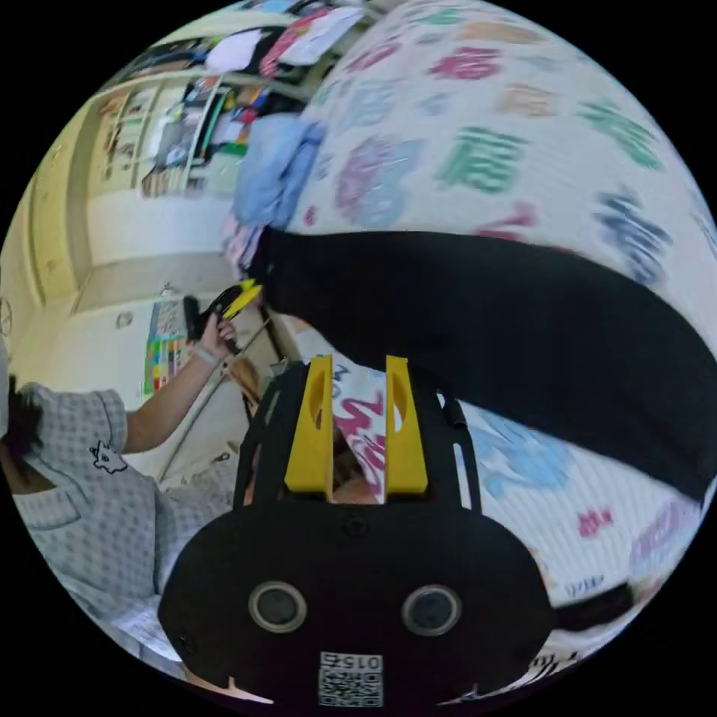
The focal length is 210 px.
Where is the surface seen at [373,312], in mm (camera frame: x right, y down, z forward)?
(19, -57, 258)

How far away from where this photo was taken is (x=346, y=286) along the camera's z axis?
29.1cm

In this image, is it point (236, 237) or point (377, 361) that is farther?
point (236, 237)

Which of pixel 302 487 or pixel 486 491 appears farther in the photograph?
pixel 486 491

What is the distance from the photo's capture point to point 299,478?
0.197ft

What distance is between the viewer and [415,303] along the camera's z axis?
21.2cm

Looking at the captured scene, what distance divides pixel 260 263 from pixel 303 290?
25.0cm

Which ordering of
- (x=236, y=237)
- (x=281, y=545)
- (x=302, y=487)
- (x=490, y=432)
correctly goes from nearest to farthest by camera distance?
1. (x=281, y=545)
2. (x=302, y=487)
3. (x=490, y=432)
4. (x=236, y=237)

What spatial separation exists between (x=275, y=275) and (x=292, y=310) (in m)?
0.123

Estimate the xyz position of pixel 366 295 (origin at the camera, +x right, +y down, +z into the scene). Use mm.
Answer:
(10, -80, 263)

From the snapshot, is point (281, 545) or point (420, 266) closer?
point (281, 545)

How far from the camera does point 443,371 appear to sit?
0.199 m

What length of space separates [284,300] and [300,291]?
8.1cm

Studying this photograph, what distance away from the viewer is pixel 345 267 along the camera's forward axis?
0.287 m

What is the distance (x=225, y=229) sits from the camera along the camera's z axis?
1.721 ft

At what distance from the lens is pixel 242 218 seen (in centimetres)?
37.1

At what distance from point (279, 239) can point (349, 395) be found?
40.0cm

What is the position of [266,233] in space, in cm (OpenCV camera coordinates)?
(-23.8, -32.4, 46.9)

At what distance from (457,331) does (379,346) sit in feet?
0.336

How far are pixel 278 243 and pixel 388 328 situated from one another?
0.391 metres

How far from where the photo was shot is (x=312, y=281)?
1.167ft

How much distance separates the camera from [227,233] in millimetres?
516

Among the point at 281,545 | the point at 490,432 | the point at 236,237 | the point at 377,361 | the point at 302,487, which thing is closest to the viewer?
the point at 281,545
